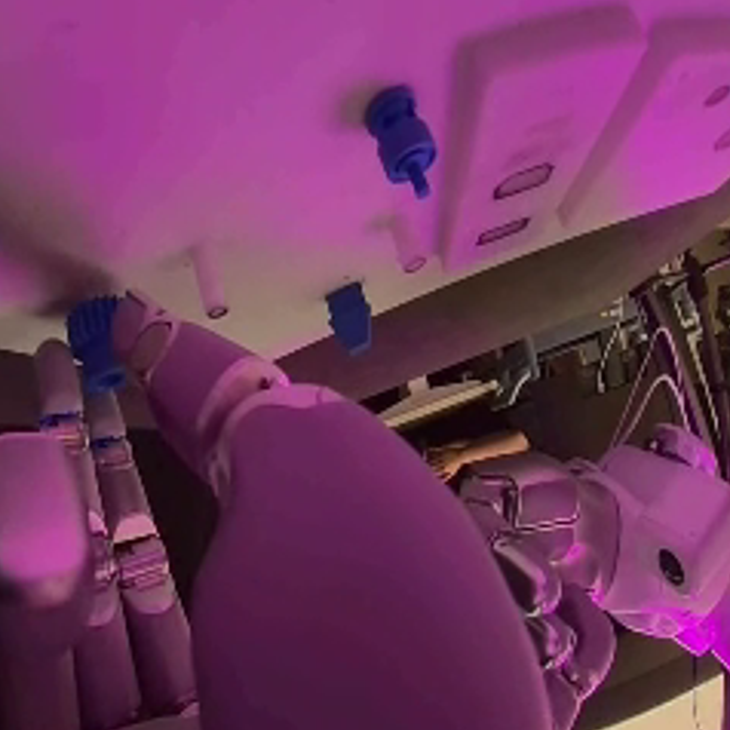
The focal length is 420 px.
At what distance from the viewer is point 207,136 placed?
3.33 inches

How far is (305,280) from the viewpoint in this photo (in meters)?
0.178

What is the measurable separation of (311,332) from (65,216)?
0.168 metres

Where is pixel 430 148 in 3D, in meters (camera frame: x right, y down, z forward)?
(0.018, -0.041, 0.099)

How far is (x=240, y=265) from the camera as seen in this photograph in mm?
143

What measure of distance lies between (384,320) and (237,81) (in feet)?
0.676

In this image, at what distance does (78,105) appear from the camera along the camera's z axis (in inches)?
2.34

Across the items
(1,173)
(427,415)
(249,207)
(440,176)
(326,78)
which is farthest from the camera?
(427,415)

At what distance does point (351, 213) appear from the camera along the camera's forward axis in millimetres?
142

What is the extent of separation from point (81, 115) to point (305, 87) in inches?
1.83

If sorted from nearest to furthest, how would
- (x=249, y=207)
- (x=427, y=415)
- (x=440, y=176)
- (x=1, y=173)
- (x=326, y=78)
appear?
(x=1, y=173) < (x=326, y=78) < (x=249, y=207) < (x=440, y=176) < (x=427, y=415)

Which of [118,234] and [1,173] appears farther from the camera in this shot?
[118,234]

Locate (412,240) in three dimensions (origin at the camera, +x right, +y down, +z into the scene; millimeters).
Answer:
(18, -36, 155)

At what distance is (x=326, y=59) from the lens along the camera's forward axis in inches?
3.22

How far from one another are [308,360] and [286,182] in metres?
0.201

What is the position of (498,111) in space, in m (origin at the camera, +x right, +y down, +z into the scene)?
(0.038, -0.053, 0.106)

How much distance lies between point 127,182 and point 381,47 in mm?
61

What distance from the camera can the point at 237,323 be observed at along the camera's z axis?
0.189 m

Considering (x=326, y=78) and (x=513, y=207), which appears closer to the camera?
(x=326, y=78)

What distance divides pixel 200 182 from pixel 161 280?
4.2 cm

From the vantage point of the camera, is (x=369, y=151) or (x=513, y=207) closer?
(x=369, y=151)

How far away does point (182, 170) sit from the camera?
0.089m

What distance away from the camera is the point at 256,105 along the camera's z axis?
0.084 m
